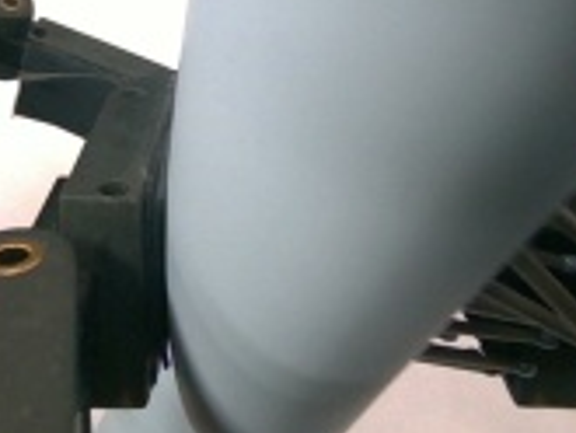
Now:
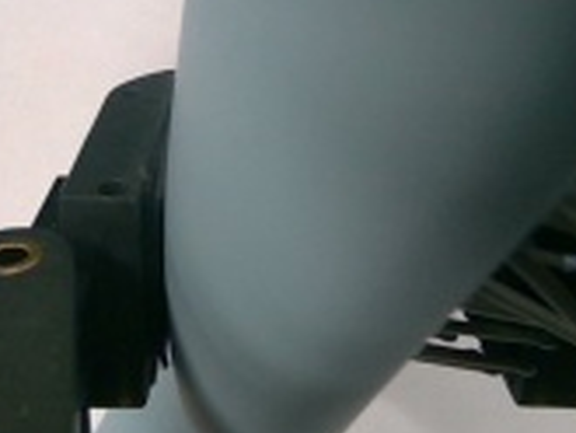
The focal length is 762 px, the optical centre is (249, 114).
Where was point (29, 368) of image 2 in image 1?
on the gripper
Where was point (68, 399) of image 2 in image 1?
on the gripper
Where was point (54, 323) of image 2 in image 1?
on the gripper
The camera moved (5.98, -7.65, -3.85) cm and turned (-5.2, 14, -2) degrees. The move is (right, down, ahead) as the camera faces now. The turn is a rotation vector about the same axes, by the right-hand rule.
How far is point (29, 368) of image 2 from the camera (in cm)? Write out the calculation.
Same point in image 1: it moves with the camera, so can't triangulate
Estimated depth ≈ 5.9 cm
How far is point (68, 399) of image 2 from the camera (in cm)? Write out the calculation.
Same point in image 1: it moves with the camera, so can't triangulate
Estimated depth ≈ 5.6 cm
